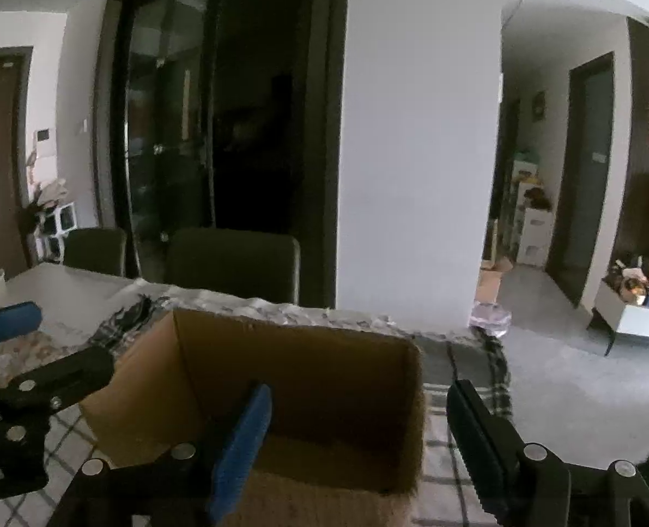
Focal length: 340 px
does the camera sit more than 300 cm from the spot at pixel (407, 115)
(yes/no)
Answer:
No.
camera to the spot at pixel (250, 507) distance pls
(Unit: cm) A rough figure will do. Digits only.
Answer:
15
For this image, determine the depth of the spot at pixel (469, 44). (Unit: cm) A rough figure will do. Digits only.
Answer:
97
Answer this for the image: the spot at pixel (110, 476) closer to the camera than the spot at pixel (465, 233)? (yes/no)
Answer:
Yes.
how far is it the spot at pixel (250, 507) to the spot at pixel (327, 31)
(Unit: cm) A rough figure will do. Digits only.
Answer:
157
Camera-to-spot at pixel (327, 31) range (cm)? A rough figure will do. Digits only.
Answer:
122
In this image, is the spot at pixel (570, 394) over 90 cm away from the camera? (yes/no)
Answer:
Yes.
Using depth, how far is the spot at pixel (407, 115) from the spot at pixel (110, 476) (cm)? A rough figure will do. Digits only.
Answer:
128
